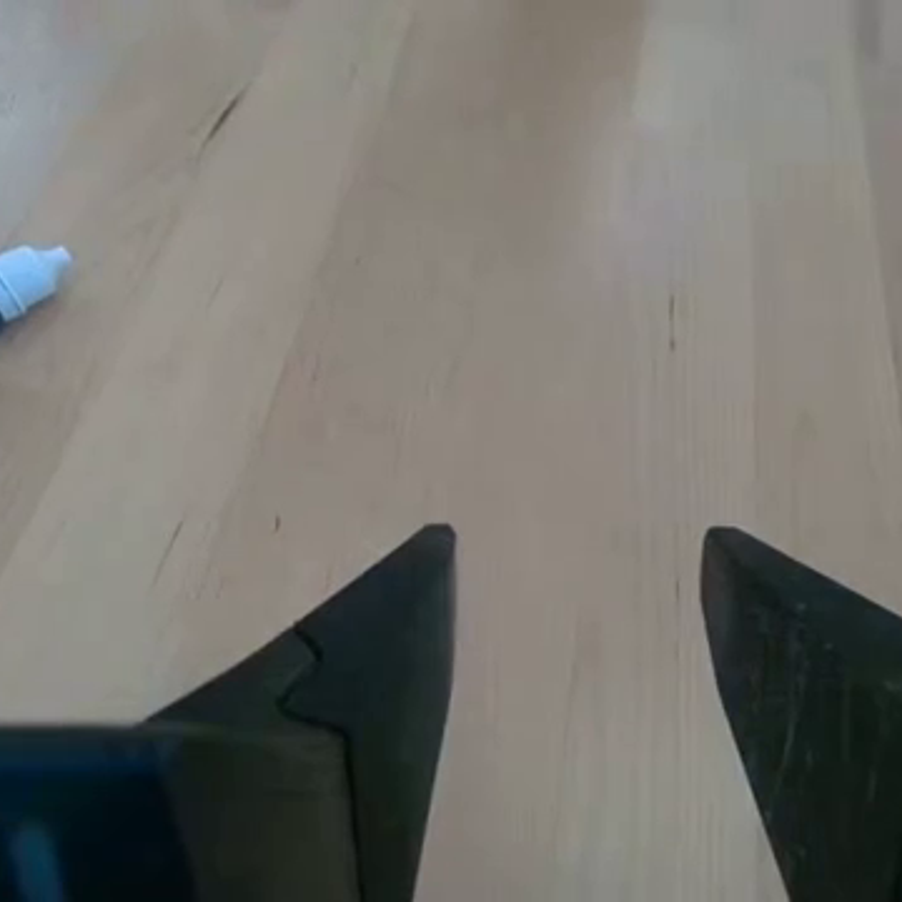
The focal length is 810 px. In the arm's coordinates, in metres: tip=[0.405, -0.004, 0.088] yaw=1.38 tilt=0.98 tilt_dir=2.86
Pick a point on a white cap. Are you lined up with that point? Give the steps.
White cap: at (16, 276)
Going straight down, the gripper lands at: (495, 762)
Error right in the picture ≈ -0.136 m
Error up in the picture ≈ 0.117 m
Picture right, in the arm's axes = (cos(yaw), sin(yaw)) = (cos(1.38), sin(1.38)) = (0.190, 0.982)
Picture up, in the arm's axes = (-sin(yaw), cos(yaw)) = (-0.982, 0.190)
Move = error right × picture right + error up × picture up = -0.136 × (0.190, 0.982) + 0.117 × (-0.982, 0.190) = (-0.141, -0.111) m
New position = tip + move = (0.405, -0.004) + (-0.141, -0.111) = (0.264, -0.115) m
Distance to move = √((-0.141)² + (-0.111)²) = 0.179 m
Lined up (within 0.02 m)? 0.179 ≥ 0.02, so no
